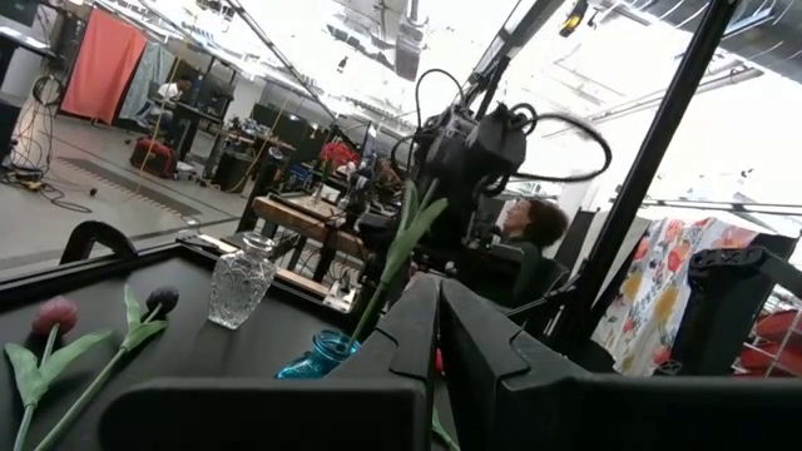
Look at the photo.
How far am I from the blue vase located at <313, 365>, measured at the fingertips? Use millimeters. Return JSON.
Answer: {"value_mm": 271}
